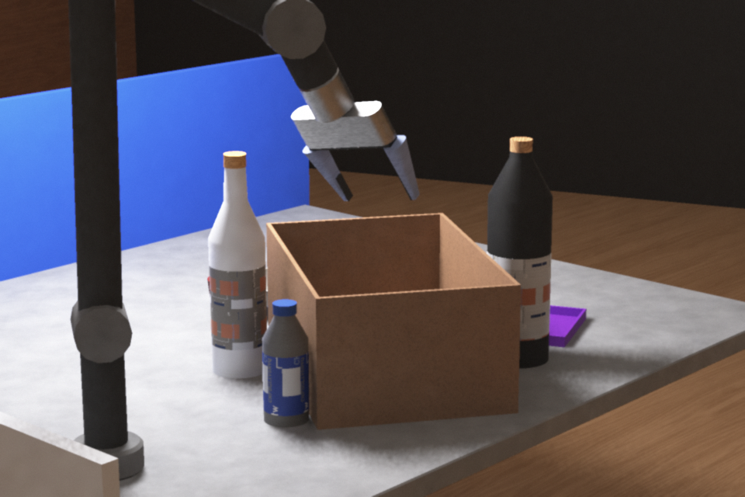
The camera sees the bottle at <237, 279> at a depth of 2.25 meters.
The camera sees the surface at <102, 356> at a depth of 1.91 meters.
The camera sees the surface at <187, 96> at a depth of 2.97 meters.
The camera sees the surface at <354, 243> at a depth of 2.45 meters.
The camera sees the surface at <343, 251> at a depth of 2.45 meters.
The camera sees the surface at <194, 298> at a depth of 2.65 meters.
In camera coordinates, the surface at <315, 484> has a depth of 1.94 meters.
